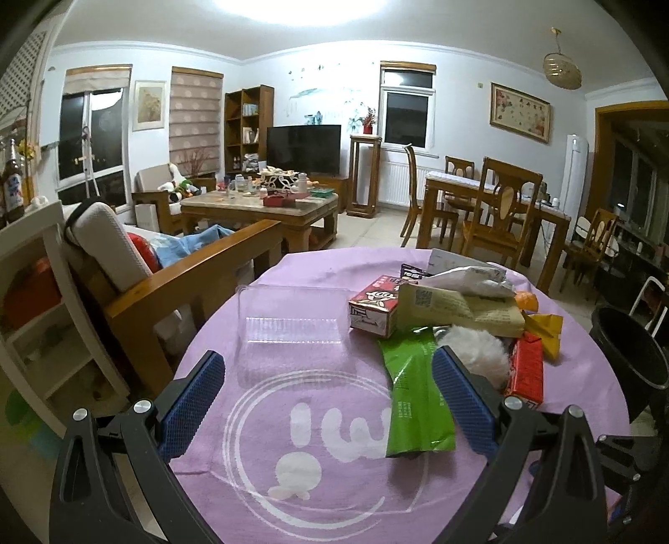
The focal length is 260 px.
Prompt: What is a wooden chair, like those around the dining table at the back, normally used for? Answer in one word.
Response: Sitting

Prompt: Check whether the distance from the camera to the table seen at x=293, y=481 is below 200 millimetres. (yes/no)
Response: Yes.

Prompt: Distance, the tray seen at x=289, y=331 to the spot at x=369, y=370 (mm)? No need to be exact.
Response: 88 millimetres.

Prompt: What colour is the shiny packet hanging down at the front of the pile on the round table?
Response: The shiny packet is bright green.

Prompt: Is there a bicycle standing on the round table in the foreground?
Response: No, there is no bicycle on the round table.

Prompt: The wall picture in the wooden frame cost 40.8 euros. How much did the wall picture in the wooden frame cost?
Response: 40.8 euros

